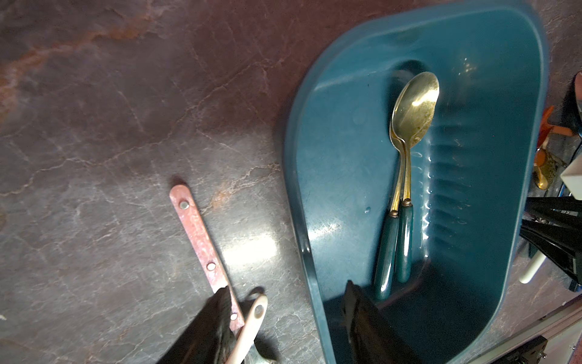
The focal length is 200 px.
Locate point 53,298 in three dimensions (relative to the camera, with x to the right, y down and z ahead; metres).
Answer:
(-0.148, 0.069, 0.128)

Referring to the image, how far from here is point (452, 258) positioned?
202 millimetres

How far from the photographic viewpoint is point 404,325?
20.5 centimetres

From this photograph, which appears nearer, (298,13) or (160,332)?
(298,13)

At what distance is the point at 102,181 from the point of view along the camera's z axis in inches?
4.73

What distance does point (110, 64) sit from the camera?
0.353ft

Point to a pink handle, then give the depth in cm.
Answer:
(202, 239), 13.7 cm

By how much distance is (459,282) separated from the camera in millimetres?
200

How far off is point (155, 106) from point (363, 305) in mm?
142

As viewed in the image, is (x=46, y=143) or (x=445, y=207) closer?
(x=46, y=143)

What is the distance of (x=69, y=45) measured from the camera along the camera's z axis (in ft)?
0.33

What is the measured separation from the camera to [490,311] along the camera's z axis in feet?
0.60

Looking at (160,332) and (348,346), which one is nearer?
(160,332)

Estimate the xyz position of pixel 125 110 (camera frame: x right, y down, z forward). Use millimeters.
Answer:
(-91, -37, 115)

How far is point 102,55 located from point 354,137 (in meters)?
0.16

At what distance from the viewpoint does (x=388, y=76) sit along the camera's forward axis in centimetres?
15.7

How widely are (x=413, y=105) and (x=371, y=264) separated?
0.14m

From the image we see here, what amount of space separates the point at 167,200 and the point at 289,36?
127 mm
